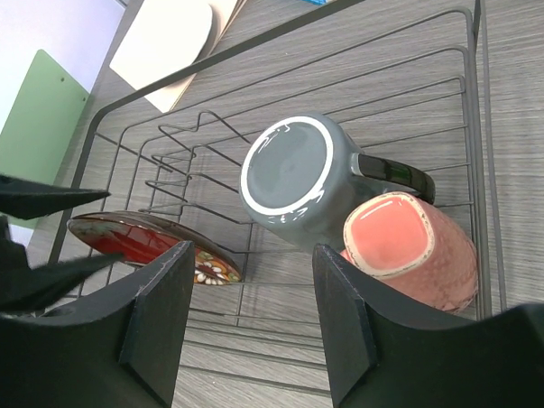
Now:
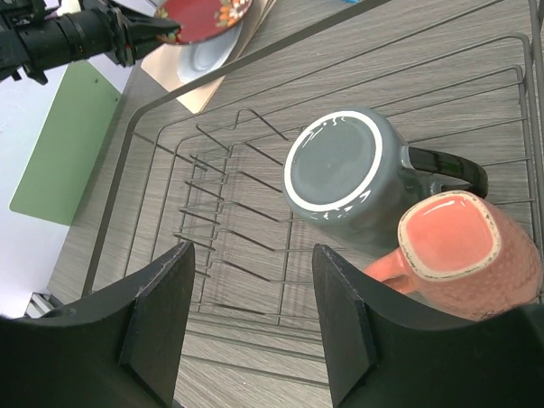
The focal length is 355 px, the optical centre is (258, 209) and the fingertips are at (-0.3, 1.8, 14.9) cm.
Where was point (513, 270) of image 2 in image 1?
[449, 266]
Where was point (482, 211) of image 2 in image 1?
[418, 211]
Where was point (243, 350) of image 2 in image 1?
[199, 352]
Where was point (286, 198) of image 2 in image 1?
[242, 202]
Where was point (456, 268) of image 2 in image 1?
[395, 266]
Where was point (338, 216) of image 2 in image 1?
[293, 219]
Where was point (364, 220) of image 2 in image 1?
[317, 223]
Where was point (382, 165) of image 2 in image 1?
[333, 171]
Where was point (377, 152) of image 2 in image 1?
[328, 158]
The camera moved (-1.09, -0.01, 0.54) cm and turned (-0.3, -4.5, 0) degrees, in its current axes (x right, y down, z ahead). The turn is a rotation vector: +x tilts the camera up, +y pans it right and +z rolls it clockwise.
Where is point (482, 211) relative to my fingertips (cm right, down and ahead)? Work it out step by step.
Match in image 1: (418, 211)
Lens distortion: small
Without the rotation = (418, 211) rotated by (0.3, 4.5, 0) degrees = (453, 209)
Parallax in x = 453 - 482 = -29 px
Pixels from centre = 453 - 258 = 195 px
Depth = (focal length · move right - pixels from centre · move ahead) / parallax = (355 · (-1.09) - 195 · 0.54) / (-29) = (-386.95 - 105.3) / (-29) = -492.25 / (-29) = 17.0 cm
Right of the camera ≈ 10.9 cm
Down from the camera ≈ 0.1 cm
From the fingertips = (right, down, depth) - fingertips = (10.9, 0.1, 17.0) - (-0.3, 1.8, 14.9) = (11.2, -1.7, 2.1) cm
Is that point where the fingertips would close? no
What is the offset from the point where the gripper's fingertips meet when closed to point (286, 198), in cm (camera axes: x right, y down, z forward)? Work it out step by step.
Match in image 1: (242, 202)
Lens distortion: small
Without the rotation = (242, 202) rotated by (0.3, 4.5, 0) degrees = (270, 200)
Parallax in x = 270 - 286 = -16 px
Pixels from centre = 270 - 258 = 12 px
Depth = (focal length · move right - pixels from centre · move ahead) / parallax = (355 · (-1.09) - 12 · 0.54) / (-16) = (-386.95 - 6.48) / (-16) = -393.43 / (-16) = 24.6 cm
Right of the camera = (x - centre x) · depth / focal length = (286 - 258) · 24.6 / 355 = 1.9 cm
Down from the camera = (y - centre y) · depth / focal length = (198 - 209) · 24.6 / 355 = -0.8 cm
From the fingertips = (right, down, depth) - fingertips = (1.9, -0.8, 24.6) - (-0.3, 1.8, 14.9) = (2.2, -2.6, 9.7) cm
Is that point where the fingertips would close? no
